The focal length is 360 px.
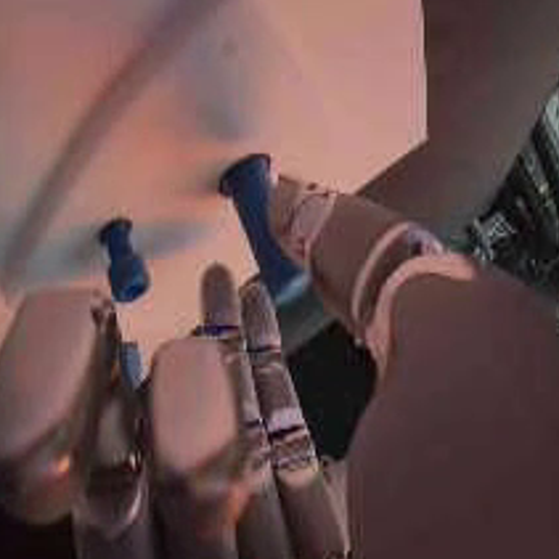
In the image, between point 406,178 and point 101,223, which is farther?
point 406,178

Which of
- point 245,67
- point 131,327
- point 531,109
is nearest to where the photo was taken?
point 245,67

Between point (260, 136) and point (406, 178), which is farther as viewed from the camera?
point (406, 178)

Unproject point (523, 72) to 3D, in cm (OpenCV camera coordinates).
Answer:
(15.4, -12.0, 19.2)

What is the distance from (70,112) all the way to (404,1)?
0.107 m

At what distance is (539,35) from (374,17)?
134 millimetres

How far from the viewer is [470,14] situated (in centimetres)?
12.7

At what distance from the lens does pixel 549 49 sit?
0.177 metres

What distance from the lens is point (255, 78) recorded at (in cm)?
10.8

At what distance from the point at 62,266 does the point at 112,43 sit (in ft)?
0.221

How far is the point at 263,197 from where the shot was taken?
12.9cm

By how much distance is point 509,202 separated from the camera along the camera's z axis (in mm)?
535

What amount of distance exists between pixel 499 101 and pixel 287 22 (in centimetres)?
20.0

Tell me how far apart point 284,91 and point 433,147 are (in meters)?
0.155

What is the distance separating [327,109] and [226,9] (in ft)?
0.221

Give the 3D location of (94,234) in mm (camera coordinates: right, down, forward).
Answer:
(-64, -14, 117)

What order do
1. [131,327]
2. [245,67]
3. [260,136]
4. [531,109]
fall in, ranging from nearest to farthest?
[245,67] → [260,136] → [131,327] → [531,109]

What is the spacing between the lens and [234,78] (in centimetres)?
10.3

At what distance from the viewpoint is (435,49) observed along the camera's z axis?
0.459 feet

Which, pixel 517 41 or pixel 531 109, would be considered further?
pixel 531 109

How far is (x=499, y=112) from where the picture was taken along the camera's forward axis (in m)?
0.235

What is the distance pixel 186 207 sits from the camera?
140 mm

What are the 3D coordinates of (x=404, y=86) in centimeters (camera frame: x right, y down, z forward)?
(5.4, -7.4, 15.4)
